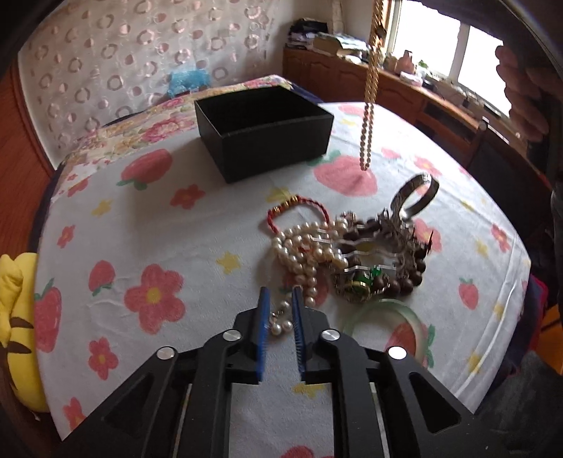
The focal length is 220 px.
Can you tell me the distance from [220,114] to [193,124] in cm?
76.6

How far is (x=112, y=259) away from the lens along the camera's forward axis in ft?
0.510

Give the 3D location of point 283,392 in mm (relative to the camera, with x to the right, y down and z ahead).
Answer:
(2, 97, 113)

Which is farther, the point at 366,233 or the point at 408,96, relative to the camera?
the point at 408,96

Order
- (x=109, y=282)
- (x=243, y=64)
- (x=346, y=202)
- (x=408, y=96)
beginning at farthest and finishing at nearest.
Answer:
1. (x=243, y=64)
2. (x=408, y=96)
3. (x=346, y=202)
4. (x=109, y=282)

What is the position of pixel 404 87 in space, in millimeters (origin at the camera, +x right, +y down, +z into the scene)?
(752, -927, 922)

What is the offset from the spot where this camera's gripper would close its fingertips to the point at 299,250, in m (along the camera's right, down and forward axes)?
(0.014, -0.027, 0.030)

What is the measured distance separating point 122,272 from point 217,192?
0.119 m

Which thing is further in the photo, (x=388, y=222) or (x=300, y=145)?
(x=300, y=145)

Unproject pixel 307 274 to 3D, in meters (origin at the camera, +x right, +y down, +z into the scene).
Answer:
(0.019, 0.026, 0.155)

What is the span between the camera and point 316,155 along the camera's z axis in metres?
0.241

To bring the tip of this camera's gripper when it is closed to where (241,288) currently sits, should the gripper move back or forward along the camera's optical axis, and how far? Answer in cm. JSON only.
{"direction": "forward", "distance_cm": 2.2}

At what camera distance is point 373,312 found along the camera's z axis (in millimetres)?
146

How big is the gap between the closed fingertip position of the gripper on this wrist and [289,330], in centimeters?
2.8

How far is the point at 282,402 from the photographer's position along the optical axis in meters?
0.109

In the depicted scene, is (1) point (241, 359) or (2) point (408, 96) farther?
(2) point (408, 96)

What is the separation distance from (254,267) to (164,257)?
0.078 meters

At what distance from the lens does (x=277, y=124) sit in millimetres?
181

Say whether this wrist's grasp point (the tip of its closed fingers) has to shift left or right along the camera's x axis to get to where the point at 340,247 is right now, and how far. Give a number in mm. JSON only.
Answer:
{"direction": "right", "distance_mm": 46}

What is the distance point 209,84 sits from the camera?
1.494m

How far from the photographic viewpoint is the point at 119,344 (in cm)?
11.6

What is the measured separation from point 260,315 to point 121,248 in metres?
0.162

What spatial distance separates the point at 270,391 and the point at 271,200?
159 mm

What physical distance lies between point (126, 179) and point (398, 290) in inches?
12.53

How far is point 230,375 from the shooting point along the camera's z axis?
0.061m

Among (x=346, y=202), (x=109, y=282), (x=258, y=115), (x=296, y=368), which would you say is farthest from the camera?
(x=258, y=115)

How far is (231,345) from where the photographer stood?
0.068 meters
